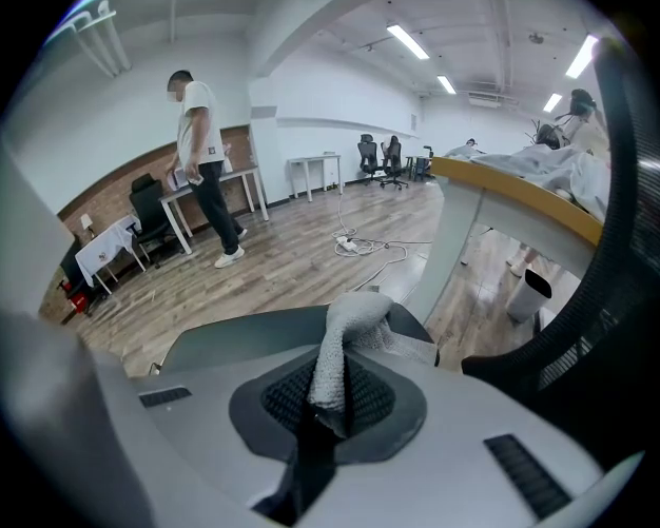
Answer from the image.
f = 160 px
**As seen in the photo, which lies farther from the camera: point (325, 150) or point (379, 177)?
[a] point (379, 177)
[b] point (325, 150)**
a

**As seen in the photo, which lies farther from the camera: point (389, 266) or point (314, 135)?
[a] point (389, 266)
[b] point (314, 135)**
b

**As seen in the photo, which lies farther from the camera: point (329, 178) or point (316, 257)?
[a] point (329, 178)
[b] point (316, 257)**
a

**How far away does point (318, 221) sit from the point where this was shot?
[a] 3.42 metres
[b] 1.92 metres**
b

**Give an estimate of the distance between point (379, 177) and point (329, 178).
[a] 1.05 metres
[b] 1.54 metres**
b

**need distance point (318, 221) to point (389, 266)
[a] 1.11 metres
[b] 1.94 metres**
a

